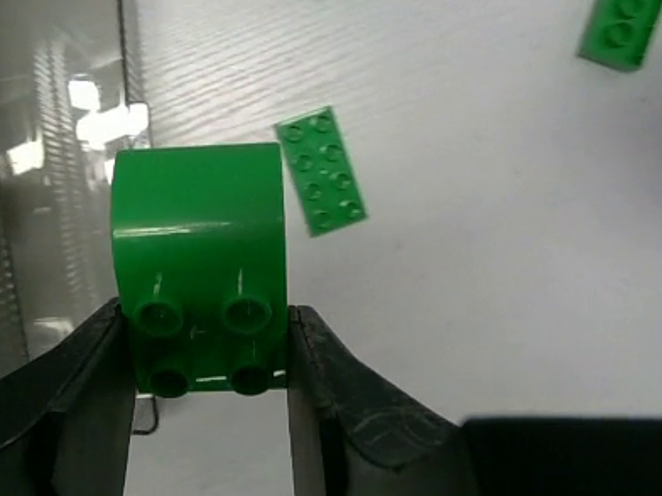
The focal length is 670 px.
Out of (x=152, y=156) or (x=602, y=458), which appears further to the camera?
(x=152, y=156)

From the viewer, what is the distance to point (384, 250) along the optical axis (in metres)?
0.373

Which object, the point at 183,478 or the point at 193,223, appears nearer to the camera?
the point at 193,223

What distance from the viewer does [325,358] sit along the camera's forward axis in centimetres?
10.8

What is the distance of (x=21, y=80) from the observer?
0.333 metres

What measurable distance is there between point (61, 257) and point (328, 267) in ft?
0.479

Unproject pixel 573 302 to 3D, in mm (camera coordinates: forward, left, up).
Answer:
(393, -134, -31)

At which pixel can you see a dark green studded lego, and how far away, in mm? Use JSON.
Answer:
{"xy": [198, 245], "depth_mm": 120}

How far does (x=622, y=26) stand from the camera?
1.235 ft

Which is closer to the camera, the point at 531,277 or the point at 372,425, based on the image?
the point at 372,425

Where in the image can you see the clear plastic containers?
(31, 118)

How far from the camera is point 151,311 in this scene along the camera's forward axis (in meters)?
0.128

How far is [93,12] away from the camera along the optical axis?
13.24 inches

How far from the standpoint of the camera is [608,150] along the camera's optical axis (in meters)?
0.389

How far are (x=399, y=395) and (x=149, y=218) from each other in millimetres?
56

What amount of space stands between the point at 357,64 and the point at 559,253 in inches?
6.08

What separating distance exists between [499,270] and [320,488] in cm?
31.0

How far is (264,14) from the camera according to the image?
1.154 ft

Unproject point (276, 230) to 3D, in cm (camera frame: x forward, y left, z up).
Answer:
(12.2, 1.0, 0.3)
